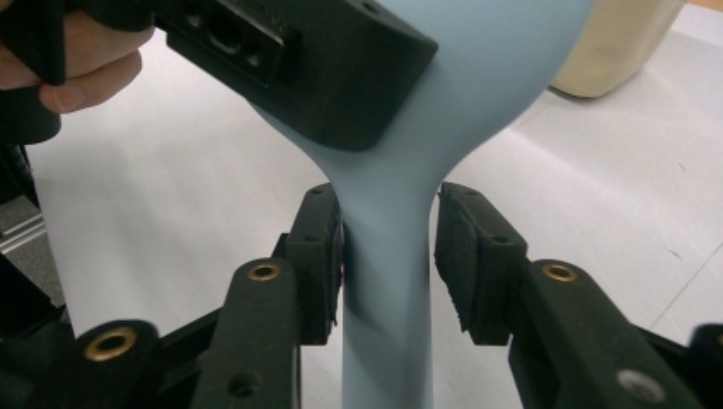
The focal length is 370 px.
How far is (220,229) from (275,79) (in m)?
0.16

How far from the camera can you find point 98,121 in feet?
0.94

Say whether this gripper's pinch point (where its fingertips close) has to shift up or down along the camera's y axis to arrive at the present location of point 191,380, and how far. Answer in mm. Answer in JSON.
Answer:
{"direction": "down", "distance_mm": 20}

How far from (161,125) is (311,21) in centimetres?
25.6

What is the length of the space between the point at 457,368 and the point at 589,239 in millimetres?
97

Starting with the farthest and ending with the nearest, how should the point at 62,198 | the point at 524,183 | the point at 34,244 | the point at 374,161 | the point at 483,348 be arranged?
1. the point at 34,244
2. the point at 62,198
3. the point at 524,183
4. the point at 483,348
5. the point at 374,161

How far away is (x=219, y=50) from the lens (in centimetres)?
7.0

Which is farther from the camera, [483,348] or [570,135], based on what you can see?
[570,135]

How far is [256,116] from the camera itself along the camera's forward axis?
27.2 centimetres

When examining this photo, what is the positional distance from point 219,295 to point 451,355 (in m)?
0.12

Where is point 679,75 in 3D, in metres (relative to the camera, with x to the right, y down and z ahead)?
(0.223, -0.091, 0.256)

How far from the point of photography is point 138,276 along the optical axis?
0.20m

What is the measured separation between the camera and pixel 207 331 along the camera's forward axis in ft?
0.22

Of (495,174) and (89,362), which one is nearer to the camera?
(89,362)

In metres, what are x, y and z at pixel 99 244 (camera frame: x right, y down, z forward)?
(-0.154, 0.023, 0.217)

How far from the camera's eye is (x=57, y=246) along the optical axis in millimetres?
219

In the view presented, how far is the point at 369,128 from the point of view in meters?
0.07

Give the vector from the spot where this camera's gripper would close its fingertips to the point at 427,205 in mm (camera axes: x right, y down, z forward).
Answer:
(7, -8, -25)

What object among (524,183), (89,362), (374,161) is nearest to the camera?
(89,362)

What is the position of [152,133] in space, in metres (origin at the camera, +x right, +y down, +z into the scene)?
(-0.153, -0.053, 0.272)

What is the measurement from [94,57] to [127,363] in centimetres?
10.8

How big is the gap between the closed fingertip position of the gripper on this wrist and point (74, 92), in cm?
11.6

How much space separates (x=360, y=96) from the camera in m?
0.07

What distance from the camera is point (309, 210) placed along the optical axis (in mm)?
92

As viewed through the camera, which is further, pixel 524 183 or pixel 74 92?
pixel 524 183

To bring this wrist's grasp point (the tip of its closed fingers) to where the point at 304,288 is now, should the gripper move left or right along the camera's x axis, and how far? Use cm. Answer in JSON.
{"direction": "left", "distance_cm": 2.1}
